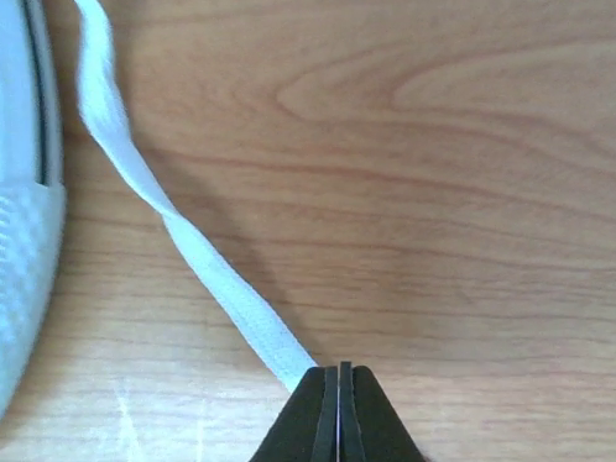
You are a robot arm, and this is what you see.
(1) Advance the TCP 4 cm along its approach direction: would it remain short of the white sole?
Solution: no
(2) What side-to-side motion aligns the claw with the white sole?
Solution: 6.6 cm to the left
